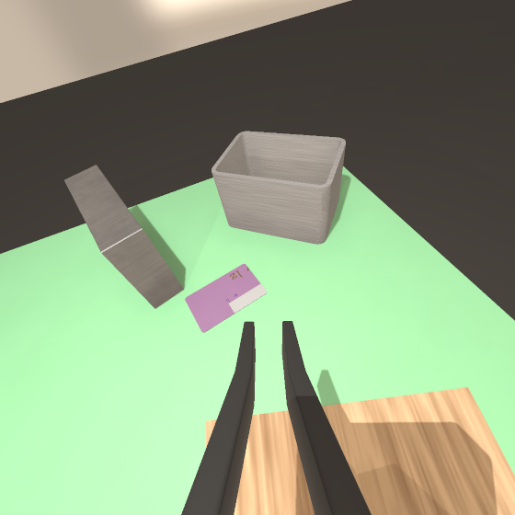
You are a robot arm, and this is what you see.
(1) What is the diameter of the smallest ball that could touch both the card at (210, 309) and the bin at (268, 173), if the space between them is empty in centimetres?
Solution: 5.5 centimetres
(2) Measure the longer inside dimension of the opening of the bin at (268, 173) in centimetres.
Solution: 13.3 centimetres
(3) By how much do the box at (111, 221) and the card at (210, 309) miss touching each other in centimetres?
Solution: 1.2 centimetres
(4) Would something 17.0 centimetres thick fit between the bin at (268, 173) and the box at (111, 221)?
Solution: nope
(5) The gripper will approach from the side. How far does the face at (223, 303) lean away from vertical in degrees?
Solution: 90 degrees
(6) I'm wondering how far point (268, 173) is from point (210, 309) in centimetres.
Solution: 22.0 centimetres
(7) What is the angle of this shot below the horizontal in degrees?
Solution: 52 degrees
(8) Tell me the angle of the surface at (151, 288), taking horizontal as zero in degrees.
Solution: 90 degrees
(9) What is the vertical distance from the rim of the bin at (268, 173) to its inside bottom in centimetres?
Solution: 8.5 centimetres
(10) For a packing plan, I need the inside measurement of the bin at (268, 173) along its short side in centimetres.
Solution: 8.6 centimetres
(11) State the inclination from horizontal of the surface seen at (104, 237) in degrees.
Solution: 0 degrees
